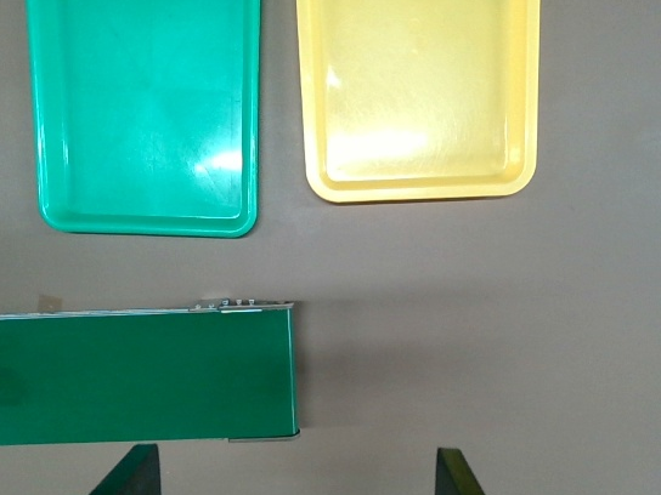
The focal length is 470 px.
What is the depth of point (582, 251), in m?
0.580
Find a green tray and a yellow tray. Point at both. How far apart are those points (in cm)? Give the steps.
Green tray: at (204, 371), depth ≈ 52.9 cm
Yellow tray: at (421, 85), depth ≈ 54.7 cm
Gap in the image plane ≈ 41.4 cm
Depth gap = 54.7 - 52.9 = 1.8 cm
Straight-line distance = √(gap in the image plane² + depth gap²) = √(41.4² + 1.8²) = 41.4 cm
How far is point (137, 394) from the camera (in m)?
0.529
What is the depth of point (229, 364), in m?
0.529
